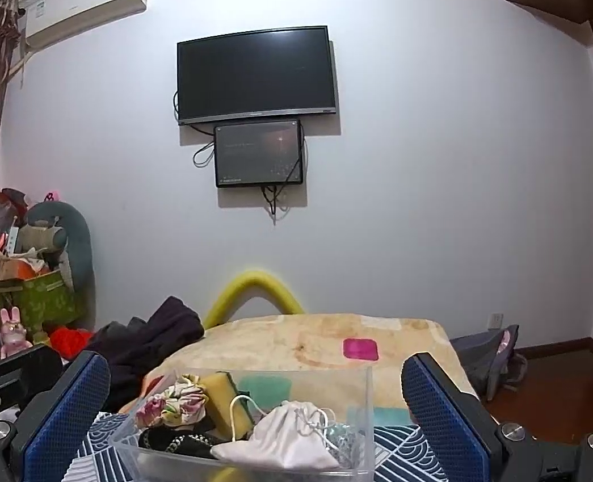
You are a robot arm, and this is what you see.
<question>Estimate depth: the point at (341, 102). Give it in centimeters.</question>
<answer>153.0 cm</answer>
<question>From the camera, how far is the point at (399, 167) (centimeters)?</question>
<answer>156.1 cm</answer>
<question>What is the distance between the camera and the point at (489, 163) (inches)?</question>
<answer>60.2 in</answer>
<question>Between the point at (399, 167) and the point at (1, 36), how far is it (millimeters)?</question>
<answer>2497 mm</answer>
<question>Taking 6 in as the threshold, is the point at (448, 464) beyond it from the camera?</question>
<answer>no</answer>
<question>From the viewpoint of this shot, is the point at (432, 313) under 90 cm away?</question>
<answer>no</answer>
